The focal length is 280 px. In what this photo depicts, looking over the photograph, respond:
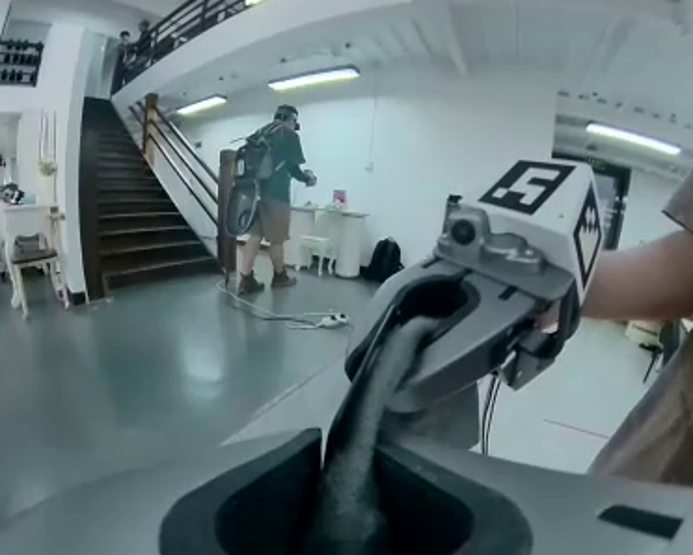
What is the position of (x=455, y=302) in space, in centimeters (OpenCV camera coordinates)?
(7.7, 1.7, 19.3)

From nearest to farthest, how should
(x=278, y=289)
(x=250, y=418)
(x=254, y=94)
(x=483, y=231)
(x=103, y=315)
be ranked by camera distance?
(x=483, y=231), (x=250, y=418), (x=103, y=315), (x=278, y=289), (x=254, y=94)

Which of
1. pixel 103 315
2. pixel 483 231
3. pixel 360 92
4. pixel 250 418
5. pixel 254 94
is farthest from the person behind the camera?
pixel 254 94

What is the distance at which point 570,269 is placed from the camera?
0.151m

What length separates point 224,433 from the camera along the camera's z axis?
84.7 cm

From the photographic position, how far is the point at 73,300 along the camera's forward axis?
1.523 meters

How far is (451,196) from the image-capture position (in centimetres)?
281.4

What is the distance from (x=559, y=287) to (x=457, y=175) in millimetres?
3004

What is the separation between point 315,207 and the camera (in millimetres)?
3139

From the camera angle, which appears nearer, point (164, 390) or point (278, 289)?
point (164, 390)

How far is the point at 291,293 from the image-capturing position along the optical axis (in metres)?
2.402

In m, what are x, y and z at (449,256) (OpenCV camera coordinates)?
(0.080, -0.017, 0.211)

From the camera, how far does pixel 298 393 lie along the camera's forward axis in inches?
45.06

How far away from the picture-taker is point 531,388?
1589 mm

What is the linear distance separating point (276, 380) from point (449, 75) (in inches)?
129.49

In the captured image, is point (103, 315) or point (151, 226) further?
point (151, 226)

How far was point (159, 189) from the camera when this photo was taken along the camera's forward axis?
9.960ft

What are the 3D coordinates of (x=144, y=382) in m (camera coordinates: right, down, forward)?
(-0.874, 0.448, 0.996)

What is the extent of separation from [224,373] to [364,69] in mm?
3558

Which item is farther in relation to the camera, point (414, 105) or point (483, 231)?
point (414, 105)

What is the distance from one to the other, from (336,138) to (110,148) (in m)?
3.056

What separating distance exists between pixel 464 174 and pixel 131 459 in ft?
10.677

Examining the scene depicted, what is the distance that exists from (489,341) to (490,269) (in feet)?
0.195
